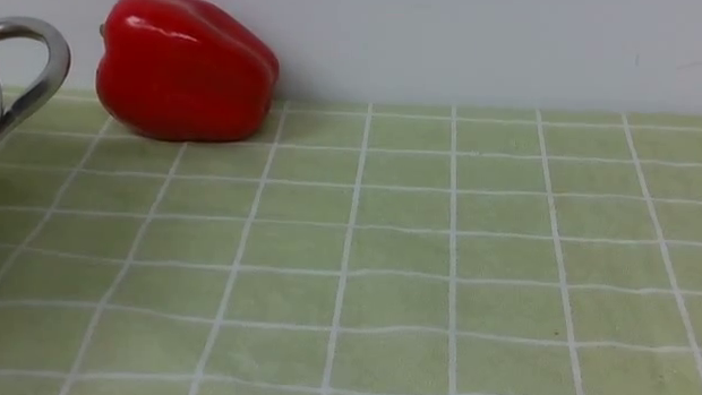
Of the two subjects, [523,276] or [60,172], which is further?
[60,172]

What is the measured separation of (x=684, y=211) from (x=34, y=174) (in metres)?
0.295

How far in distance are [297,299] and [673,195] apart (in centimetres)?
18.6

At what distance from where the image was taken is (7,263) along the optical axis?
1.355 feet

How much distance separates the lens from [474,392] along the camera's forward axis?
1.138 feet

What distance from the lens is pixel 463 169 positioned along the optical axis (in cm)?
48.7

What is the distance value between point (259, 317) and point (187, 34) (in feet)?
0.527

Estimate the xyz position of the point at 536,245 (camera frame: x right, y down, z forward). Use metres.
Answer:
(0.077, 0.020, 0.430)

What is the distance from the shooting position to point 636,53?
527 millimetres

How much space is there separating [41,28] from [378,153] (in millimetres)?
165

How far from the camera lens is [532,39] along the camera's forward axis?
1.732ft

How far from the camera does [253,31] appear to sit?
1.762 ft

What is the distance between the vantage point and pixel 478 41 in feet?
1.740

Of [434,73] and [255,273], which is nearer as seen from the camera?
[255,273]

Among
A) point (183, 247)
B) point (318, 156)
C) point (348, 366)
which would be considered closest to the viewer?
point (348, 366)

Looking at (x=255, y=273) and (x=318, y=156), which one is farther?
(x=318, y=156)

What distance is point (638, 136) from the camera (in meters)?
0.519

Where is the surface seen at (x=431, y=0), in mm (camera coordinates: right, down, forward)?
(41, -99, 521)

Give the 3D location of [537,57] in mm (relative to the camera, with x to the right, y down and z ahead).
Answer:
(96, -72, 533)

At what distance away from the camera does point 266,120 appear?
53.0cm

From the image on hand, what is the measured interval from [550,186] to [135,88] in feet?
0.655

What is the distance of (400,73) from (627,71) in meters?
0.116

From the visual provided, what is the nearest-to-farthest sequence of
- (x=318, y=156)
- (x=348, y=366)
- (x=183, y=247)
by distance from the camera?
(x=348, y=366) → (x=183, y=247) → (x=318, y=156)
